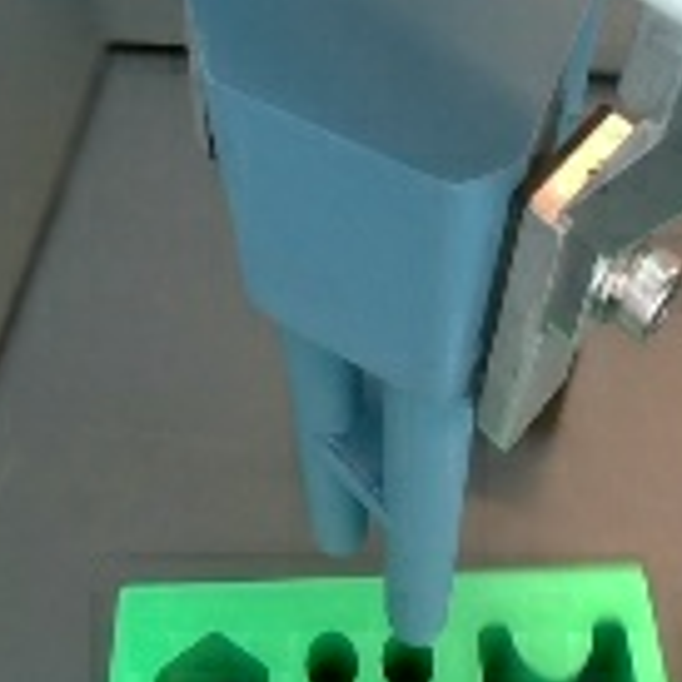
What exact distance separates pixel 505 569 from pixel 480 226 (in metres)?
0.29

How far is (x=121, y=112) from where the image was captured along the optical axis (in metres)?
0.56

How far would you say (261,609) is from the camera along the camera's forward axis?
0.33m

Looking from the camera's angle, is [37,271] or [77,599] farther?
[37,271]

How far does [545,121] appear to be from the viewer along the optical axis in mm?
126

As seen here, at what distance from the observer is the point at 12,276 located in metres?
0.48

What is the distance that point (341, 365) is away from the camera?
18.5 cm

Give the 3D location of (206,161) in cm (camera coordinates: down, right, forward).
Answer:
(-9.1, -9.2, 53.6)

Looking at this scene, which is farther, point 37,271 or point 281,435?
point 37,271

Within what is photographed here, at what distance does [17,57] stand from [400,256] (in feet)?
1.53

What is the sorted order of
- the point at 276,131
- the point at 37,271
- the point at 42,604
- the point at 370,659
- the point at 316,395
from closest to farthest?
the point at 276,131, the point at 316,395, the point at 370,659, the point at 42,604, the point at 37,271

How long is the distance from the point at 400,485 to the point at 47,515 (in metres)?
0.29

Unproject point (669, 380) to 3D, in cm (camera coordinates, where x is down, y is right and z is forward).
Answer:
(1.7, 18.4, 44.2)

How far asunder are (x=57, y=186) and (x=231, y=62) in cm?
43.7

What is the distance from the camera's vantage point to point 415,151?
12.2 cm

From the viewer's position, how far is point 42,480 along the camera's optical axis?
0.42 meters

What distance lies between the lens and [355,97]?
0.13 metres

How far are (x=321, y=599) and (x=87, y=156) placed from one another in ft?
1.06

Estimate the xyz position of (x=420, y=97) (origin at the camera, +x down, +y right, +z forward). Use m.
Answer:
(-0.029, 0.013, 0.126)

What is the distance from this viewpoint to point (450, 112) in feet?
0.41

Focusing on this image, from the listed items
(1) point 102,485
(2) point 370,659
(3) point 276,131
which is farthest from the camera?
(1) point 102,485

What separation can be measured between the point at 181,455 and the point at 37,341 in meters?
0.11
